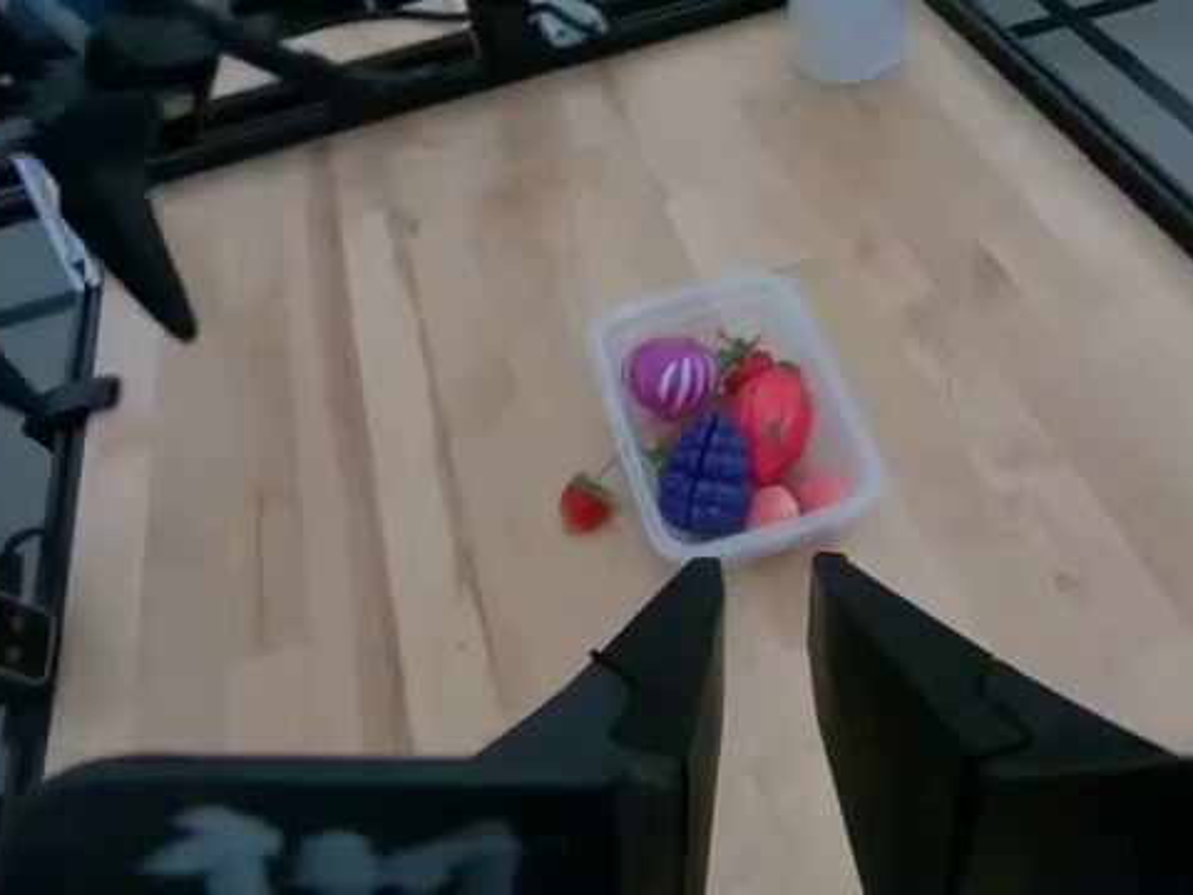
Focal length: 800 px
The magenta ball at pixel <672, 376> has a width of 5.2 cm.
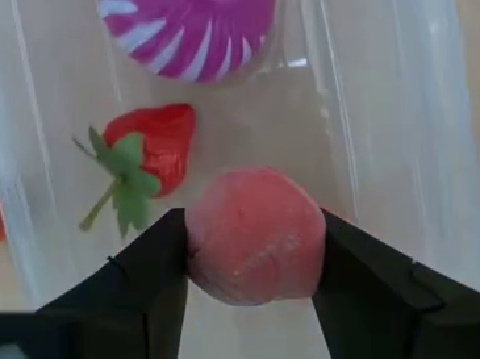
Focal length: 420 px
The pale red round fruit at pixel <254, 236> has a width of 2.9 cm.
